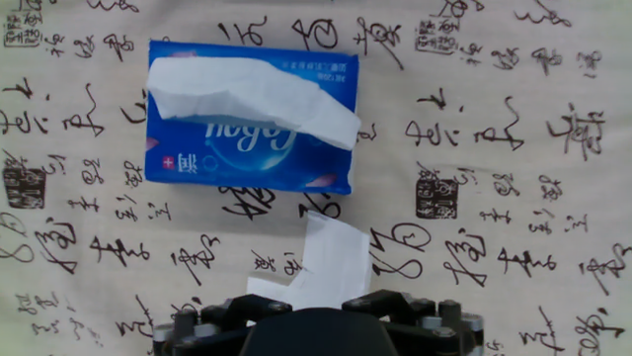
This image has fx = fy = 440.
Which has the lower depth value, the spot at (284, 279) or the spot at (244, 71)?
Should be the spot at (244, 71).
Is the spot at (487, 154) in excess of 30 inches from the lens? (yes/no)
no
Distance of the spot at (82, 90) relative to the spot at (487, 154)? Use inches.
I'd say 12.1 inches.
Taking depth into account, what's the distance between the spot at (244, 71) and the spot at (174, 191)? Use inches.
Somewhere around 4.7 inches.
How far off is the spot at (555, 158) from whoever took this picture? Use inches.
The camera is 12.8 inches from the spot at (555, 158).
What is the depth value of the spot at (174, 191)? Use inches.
Around 13.5 inches.
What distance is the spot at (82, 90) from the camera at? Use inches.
Close to 13.3 inches.
